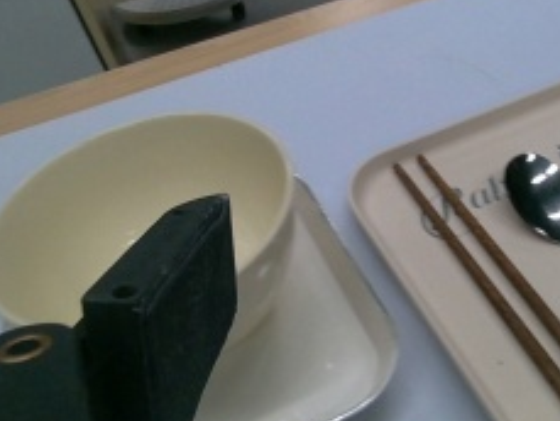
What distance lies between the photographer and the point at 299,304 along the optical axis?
24.4 cm

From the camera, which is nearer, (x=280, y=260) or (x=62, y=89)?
(x=280, y=260)

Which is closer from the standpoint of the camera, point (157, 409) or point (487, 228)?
point (157, 409)

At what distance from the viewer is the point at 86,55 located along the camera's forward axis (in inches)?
53.43

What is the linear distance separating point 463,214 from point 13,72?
1327 mm

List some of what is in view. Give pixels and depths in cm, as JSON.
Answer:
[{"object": "chopsticks", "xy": [517, 319], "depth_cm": 20.9}, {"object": "bowl", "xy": [125, 216], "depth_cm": 26.7}]

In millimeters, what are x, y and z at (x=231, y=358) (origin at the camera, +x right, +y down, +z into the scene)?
(-20, 63, 232)

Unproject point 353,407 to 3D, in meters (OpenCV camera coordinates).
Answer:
(0.027, 0.073, 0.195)

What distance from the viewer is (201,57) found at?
0.48 m

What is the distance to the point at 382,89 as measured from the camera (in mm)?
358

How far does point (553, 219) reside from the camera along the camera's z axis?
0.768 ft

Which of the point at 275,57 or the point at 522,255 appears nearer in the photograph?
the point at 522,255

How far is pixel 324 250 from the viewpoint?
258 millimetres

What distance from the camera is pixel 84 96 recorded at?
0.46m

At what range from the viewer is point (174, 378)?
0.253ft

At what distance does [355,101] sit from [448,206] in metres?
0.12

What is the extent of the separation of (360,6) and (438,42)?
14.1 cm
